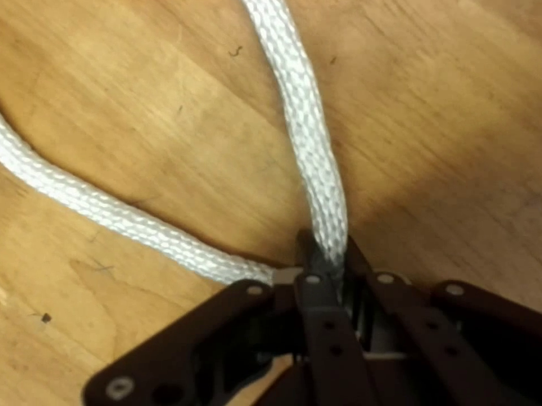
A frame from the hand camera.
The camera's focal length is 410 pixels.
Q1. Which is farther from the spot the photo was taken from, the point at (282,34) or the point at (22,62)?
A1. The point at (22,62)

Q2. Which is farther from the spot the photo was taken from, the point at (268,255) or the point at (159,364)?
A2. The point at (268,255)

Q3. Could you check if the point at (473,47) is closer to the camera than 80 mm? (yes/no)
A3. No

